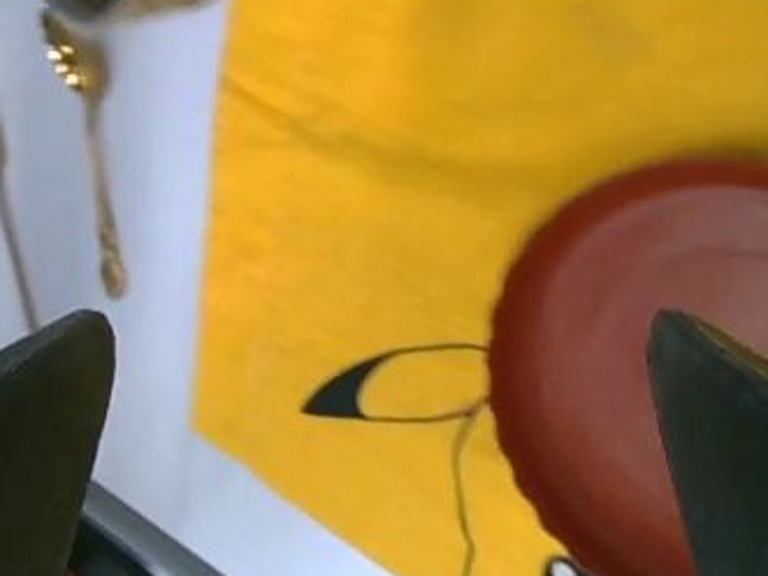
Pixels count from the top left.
TCP lateral offset to the spoon seen at [80, 61]:
Left 6 in
the spoon seen at [80, 61] offset from the fingertips along pointing direction:
11 in
